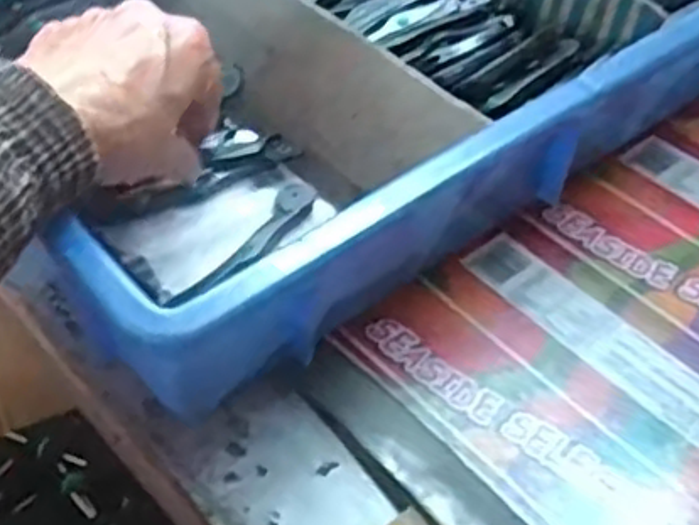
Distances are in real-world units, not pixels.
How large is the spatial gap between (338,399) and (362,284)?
47mm

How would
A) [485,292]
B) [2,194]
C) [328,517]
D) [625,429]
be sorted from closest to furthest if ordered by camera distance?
[2,194], [328,517], [625,429], [485,292]

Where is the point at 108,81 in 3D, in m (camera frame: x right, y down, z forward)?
(-0.083, -0.063, 0.325)

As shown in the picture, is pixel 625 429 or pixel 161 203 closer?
pixel 625 429

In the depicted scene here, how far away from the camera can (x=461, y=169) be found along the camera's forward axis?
1.205ft

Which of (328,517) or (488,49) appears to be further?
(488,49)

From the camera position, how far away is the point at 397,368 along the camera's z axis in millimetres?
399

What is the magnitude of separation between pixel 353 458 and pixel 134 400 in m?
0.09

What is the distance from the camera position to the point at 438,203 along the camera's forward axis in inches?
15.11

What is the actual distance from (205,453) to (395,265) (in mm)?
109

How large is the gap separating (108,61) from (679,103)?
0.32m

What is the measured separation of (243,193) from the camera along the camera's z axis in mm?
449

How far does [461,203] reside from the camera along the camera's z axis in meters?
0.41

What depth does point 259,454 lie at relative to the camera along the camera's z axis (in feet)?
1.21

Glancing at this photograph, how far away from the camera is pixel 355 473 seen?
36.5 cm

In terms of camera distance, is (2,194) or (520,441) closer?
(2,194)

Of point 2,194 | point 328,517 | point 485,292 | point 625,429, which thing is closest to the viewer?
point 2,194

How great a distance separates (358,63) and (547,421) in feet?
0.58

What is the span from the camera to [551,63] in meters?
0.45

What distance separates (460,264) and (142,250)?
0.468ft

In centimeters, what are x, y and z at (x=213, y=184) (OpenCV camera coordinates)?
(-6.4, -3.7, 44.9)

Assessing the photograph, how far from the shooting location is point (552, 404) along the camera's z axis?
39.4cm

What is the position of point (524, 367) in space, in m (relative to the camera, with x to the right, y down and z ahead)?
(0.070, 0.042, 0.406)
